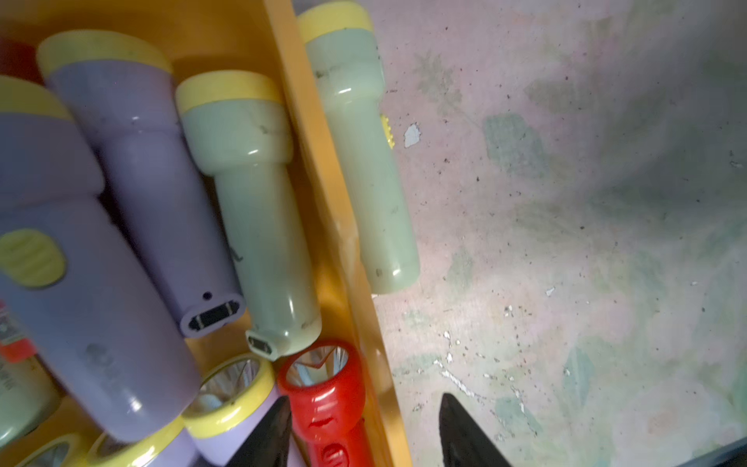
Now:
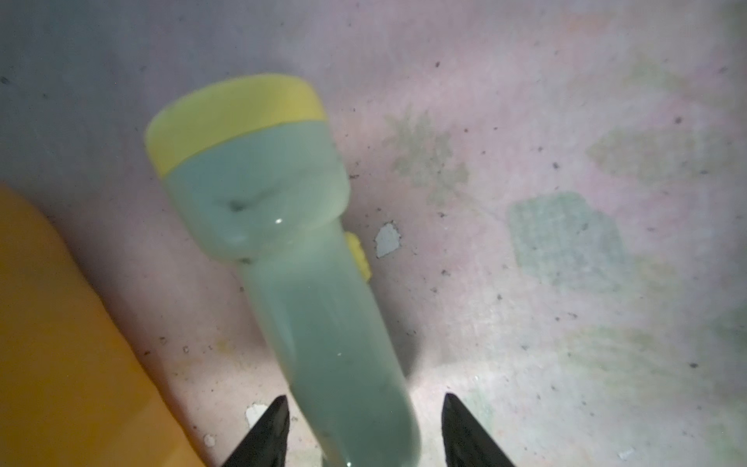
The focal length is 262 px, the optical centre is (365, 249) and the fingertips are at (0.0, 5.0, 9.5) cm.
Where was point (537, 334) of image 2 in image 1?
[499, 205]
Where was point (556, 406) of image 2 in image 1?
[510, 257]
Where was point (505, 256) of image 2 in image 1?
[481, 151]
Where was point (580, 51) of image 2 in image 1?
[520, 33]
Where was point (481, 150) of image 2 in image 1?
[469, 82]
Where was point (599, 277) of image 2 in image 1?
[532, 168]
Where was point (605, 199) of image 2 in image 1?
[534, 119]
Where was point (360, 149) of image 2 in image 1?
[399, 73]
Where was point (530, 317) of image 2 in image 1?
[495, 193]
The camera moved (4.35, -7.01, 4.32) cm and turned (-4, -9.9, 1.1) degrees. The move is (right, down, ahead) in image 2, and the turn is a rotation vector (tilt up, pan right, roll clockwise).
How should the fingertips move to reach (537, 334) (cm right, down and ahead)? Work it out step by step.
Match in image 1: (499, 205)
Lens distortion: small
Without the rotation = (499, 205) rotated by (4, 9.9, -1.1) degrees = (564, 176)
Disparity in y = 176 - 334 = -158 px
Pixels from centre = 176 - 249 = -73 px
Depth = (focal length * move down - pixels from centre * move ahead) / disparity = (262 * (-7.01) - (-73) * 4.32) / (-158) = (-1836.62 - (-315.36)) / (-158) = -1521.26 / (-158) = 9.6 cm
Right of the camera ≈ 6.3 cm
Down from the camera ≈ 2.9 cm
Offset = (right, down, depth) - fingertips = (6.3, 2.9, 9.6) - (0.0, 5.0, 9.5) = (6.3, -2.1, 0.1) cm
Would closing now pinch that exact spot? no
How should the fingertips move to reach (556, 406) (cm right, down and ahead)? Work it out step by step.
Match in image 1: (510, 257)
Lens distortion: small
Without the rotation = (510, 257) rotated by (4, 9.9, -1.1) degrees = (576, 235)
Disparity in y = 235 - 406 = -171 px
Pixels from centre = 235 - 249 = -14 px
Depth = (focal length * move down - pixels from centre * move ahead) / disparity = (262 * (-7.01) - (-14) * 4.32) / (-171) = (-1836.62 - (-60.48)) / (-171) = -1776.14 / (-171) = 10.4 cm
Right of the camera ≈ 7.6 cm
Down from the camera ≈ 5.8 cm
Offset = (right, down, depth) - fingertips = (7.6, 5.8, 10.4) - (0.0, 5.0, 9.5) = (7.6, 0.8, 0.9) cm
Would closing now pinch that exact spot? no
